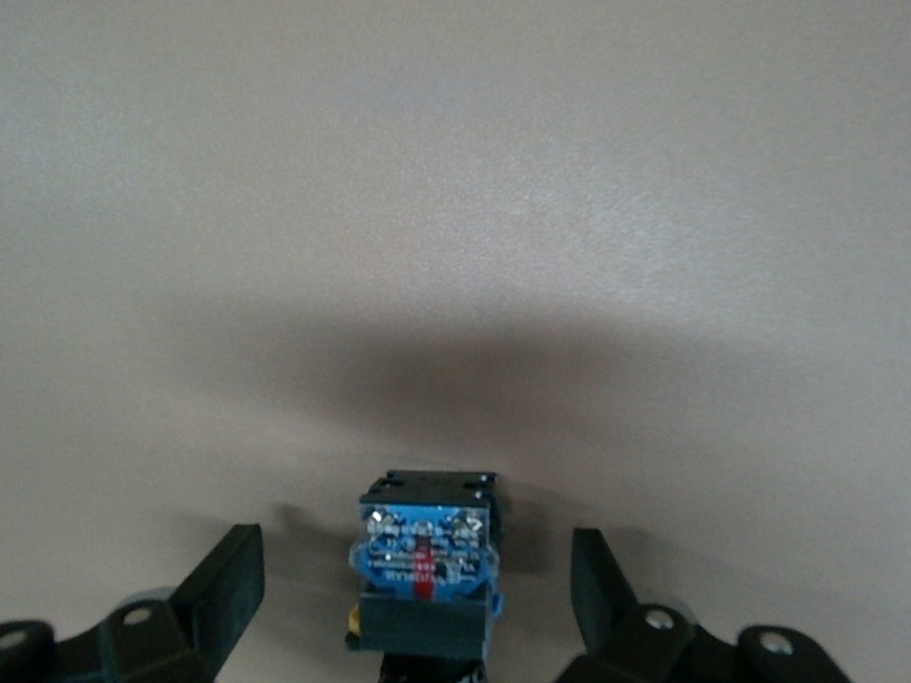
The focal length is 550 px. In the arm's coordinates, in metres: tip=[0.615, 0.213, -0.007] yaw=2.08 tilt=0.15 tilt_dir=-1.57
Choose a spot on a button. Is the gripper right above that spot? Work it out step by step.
Button: pixel (424, 557)
Where the gripper would land: (422, 544)
Offset right in the picture ~ 0.007 m
Offset up in the picture ~ 0.011 m, ignoring height (the point only appears below the landing spot because of the viewpoint)
Picture right, in the arm's axes = (cos(yaw), sin(yaw)) = (cos(2.08), sin(2.08)) = (-0.487, 0.873)
Picture up, in the arm's axes = (-sin(yaw), cos(yaw)) = (-0.873, -0.487)
Move = offset right * picture right + offset up * picture up = 0.007 * (-0.487, 0.873) + 0.011 * (-0.873, -0.487) = (-0.013, 0.001) m
New position = tip + move = (0.615, 0.213) + (-0.013, 0.001) = (0.602, 0.214) m
Distance to move = sqrt((-0.013)**2 + 0.001**2) = 0.013 m
Lined up (within 0.02 m)? 0.013 < 0.02, so yes
